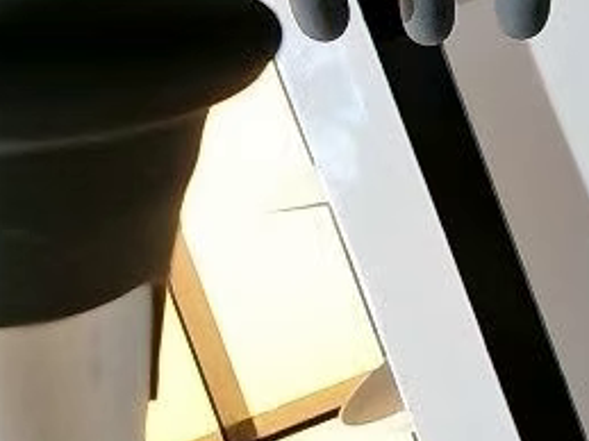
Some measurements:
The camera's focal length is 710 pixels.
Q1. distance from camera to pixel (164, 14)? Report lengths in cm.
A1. Roughly 6.3 centimeters.

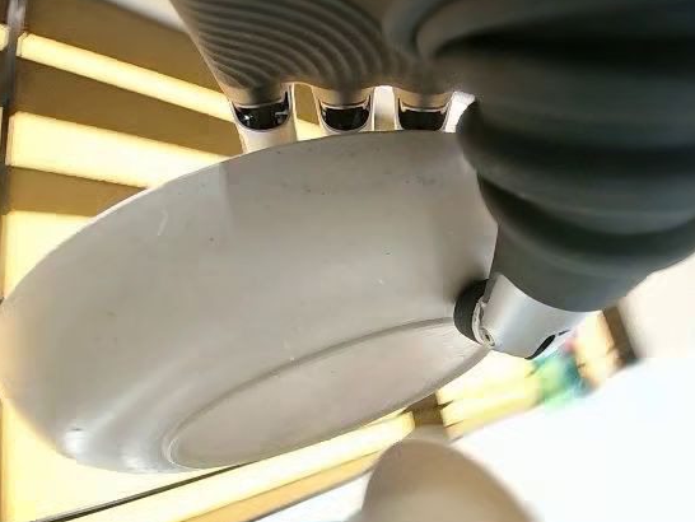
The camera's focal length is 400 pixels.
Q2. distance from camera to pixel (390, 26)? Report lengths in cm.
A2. Roughly 6.6 centimeters.

